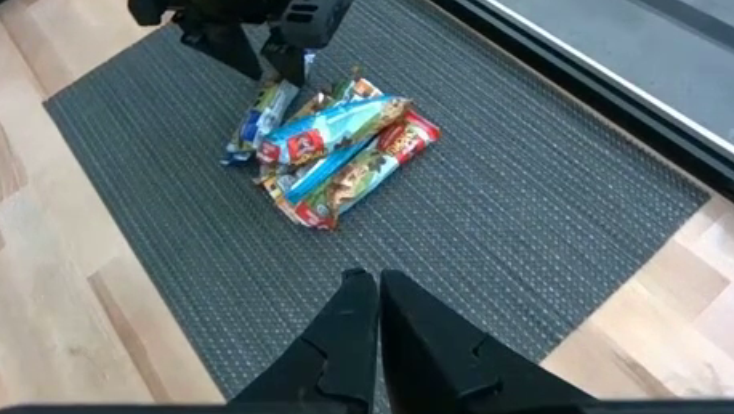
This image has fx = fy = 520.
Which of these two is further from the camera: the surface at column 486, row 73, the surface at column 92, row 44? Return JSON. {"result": "surface at column 92, row 44"}
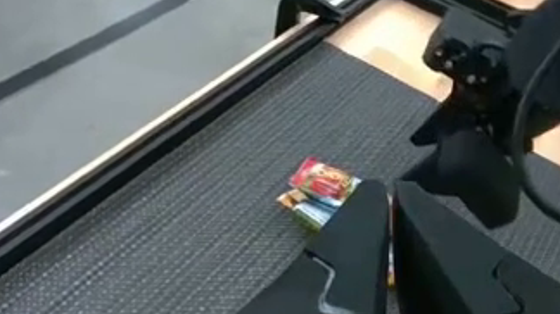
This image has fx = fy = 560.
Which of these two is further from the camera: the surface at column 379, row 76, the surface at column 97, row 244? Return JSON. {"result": "surface at column 379, row 76"}
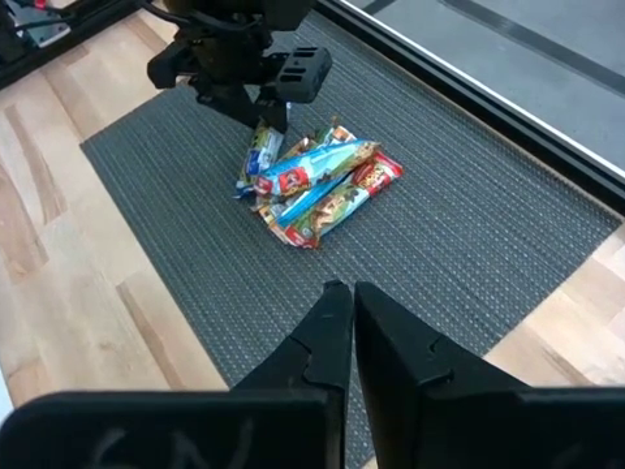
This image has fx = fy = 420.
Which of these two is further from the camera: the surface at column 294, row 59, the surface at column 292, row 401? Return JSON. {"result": "surface at column 294, row 59"}
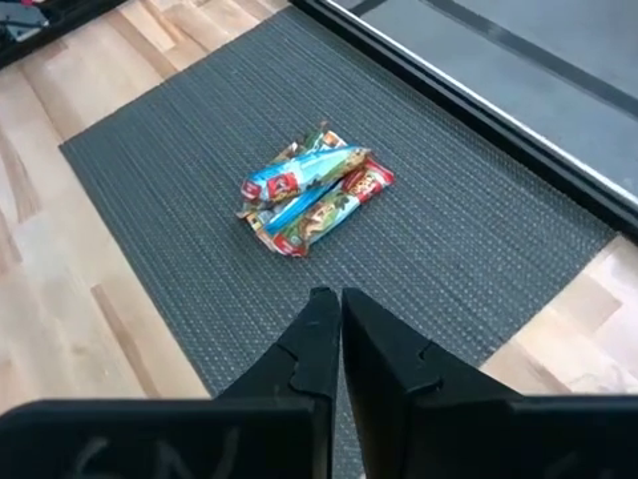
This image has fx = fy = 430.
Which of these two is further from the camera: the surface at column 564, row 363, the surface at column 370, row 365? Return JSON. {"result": "surface at column 564, row 363"}
